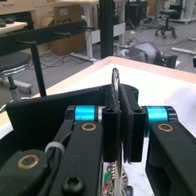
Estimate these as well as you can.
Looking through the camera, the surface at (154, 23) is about 164.3 in away.
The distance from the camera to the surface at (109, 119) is 3.2 in.
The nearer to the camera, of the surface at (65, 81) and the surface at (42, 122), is the surface at (42, 122).
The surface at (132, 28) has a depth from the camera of 154.3 in.
